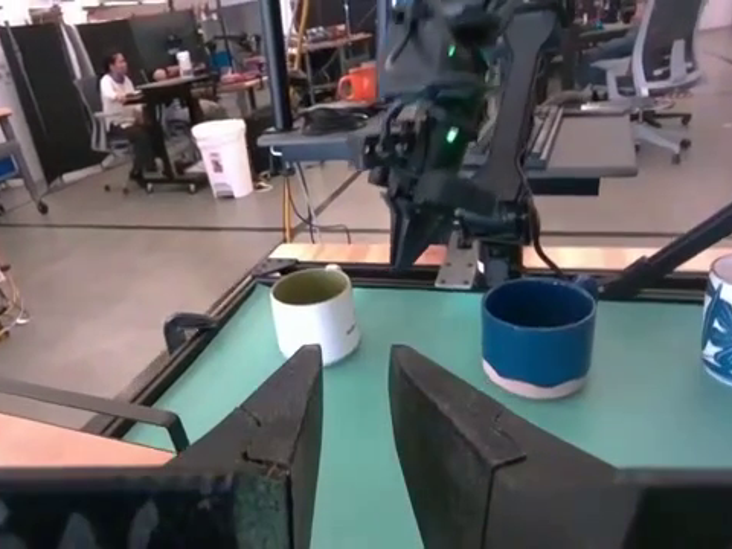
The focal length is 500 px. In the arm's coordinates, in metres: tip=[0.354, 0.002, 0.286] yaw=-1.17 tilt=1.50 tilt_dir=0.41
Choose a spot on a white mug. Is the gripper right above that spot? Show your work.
White mug: at (304, 319)
Going straight down, the gripper lands: below the picture
Error right in the picture ≈ -0.043 m
Error up in the picture ≈ 0.396 m
Picture right, in the arm's axes = (cos(yaw), sin(yaw)) = (cos(-1.17), sin(-1.17)) = (0.390, -0.921)
Picture up, in the arm's axes = (-sin(yaw), cos(yaw)) = (0.921, 0.390)
Move = error right × picture right + error up × picture up = -0.043 × (0.390, -0.921) + 0.396 × (0.921, 0.390) = (0.348, 0.194) m
Goal = tip + move = (0.354, 0.002) + (0.348, 0.194) = (0.702, 0.196) m
Length of the move = √(0.348² + 0.194²) = 0.398 m
Lined up (within 0.02 m)? 0.398 ≥ 0.02, so no
